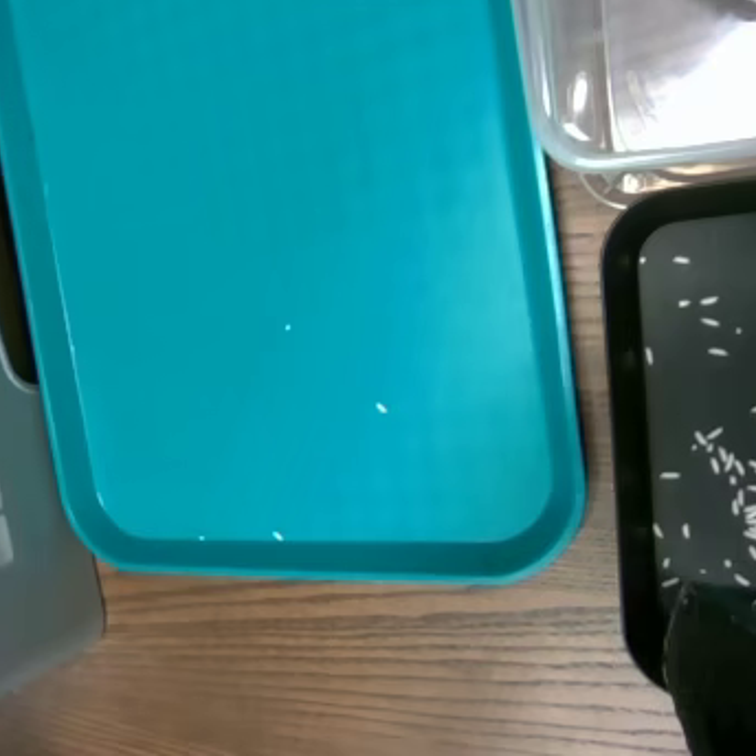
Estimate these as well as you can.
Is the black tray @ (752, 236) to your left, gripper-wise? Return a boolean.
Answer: false
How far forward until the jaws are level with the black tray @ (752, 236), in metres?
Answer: 0.188
